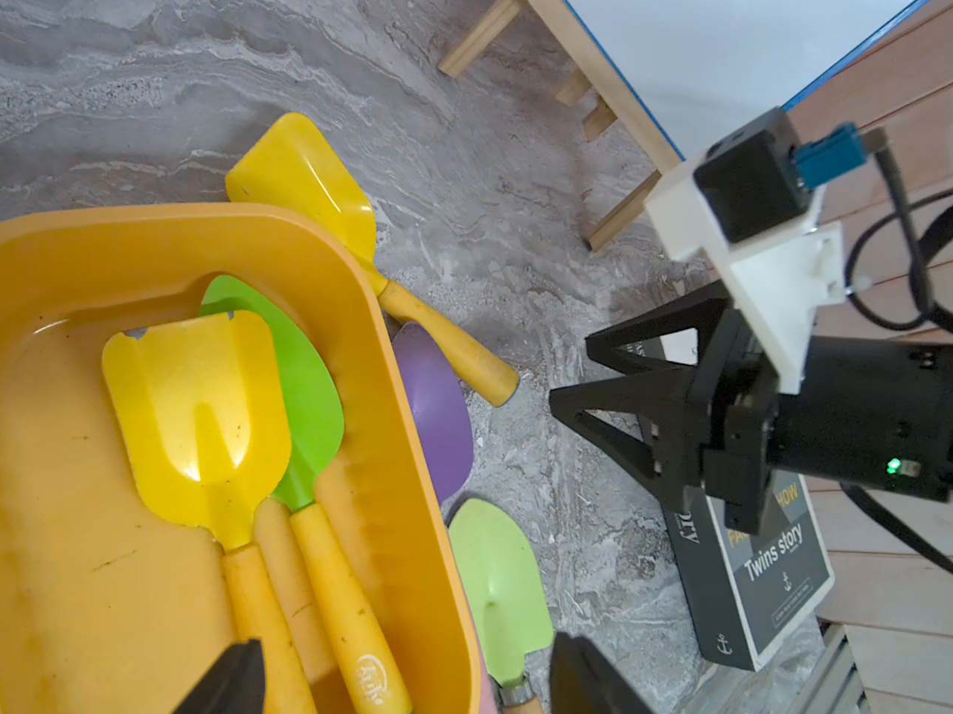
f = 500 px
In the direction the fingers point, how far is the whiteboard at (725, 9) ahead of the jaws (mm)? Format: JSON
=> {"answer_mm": 310}
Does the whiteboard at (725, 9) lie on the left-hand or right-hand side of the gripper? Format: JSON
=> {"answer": "right"}
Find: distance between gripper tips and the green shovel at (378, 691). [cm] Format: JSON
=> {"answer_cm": 15.1}
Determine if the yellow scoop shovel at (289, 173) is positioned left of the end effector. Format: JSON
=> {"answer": true}
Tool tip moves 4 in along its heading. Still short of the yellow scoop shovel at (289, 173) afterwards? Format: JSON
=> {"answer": true}
